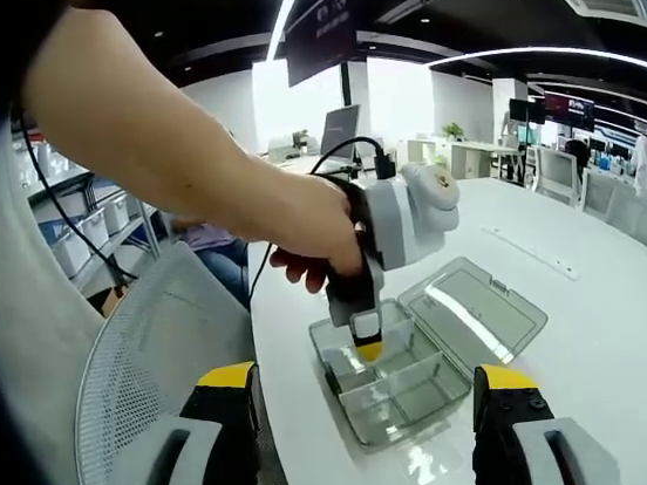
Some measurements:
Question: Straight-line distance, point (274, 199) to point (334, 354), in centimeters? Number only.
Answer: 22.3

Question: Report the depth value at point (512, 348). Use centimeters. Number only.
Answer: 18.2

Question: what depth is point (375, 363) at
Use centimeters. Number only.
Answer: 26.7

Question: For this image, determine the depth of point (465, 157). Use centimeters. Number only.
Answer: 314.4

Question: Taking point (274, 199) as the reference, how far behind it is point (246, 117) in depth, in centimeters? Number only.
Answer: 335.2

